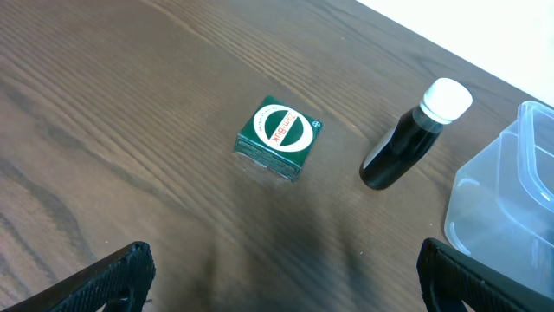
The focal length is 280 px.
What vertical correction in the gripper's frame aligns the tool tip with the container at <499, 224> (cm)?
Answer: down by 7.4
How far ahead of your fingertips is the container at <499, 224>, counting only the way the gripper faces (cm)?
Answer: 10.6
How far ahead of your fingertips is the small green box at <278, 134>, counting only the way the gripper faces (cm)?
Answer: 16.3
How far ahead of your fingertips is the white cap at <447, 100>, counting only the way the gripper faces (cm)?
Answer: 12.9
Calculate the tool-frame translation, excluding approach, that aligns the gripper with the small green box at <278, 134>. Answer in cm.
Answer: left by 0.1, down by 2.1
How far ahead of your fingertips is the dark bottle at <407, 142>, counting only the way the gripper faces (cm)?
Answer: 14.2
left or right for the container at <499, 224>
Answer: right
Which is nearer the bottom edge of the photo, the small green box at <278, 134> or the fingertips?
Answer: the fingertips
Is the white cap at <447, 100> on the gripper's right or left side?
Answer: right
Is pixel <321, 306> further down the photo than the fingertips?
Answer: yes
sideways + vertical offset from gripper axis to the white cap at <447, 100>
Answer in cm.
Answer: right by 12.2, up by 2.0
